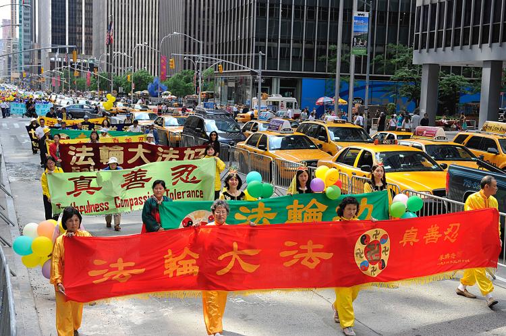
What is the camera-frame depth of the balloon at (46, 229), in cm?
718.0
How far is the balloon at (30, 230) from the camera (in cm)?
709.8
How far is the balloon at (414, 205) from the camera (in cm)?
937.5
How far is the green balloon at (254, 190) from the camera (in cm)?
960.9
